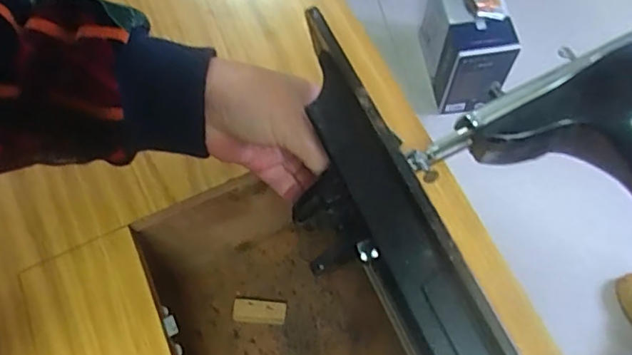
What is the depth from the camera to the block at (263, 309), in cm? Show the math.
Edges: (232, 309), (286, 314)
True size across the line of sight ≈ 5.9 cm
Size in the image = √((286 - 232)² + (314 - 309)²) = 54 px
Focal length ≈ 530 px
Depth = focal length · true size / size in the image = 530 · 5.9 / 54 = 57.9 cm
